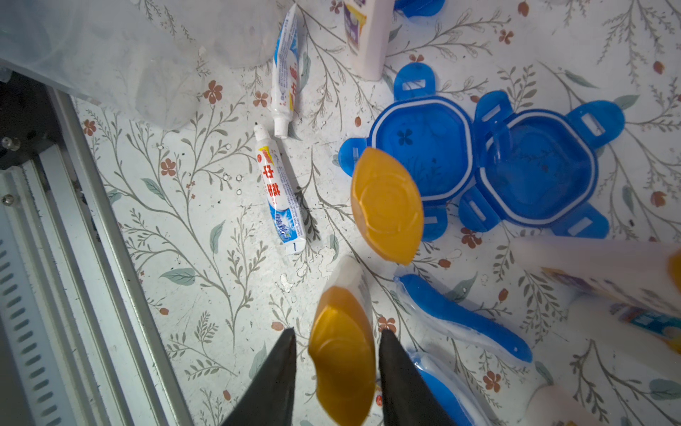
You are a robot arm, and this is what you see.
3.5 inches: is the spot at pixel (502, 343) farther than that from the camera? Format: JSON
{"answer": true}

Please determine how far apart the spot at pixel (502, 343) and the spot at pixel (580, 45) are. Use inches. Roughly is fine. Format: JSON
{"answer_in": 9}

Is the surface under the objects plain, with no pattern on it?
No, it has a pattern of leaves, stems and small flowers.

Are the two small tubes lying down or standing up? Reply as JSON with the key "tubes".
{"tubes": "lying down"}

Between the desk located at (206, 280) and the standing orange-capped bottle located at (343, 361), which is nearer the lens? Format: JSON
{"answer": "standing orange-capped bottle"}

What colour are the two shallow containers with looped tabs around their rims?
They are blue.

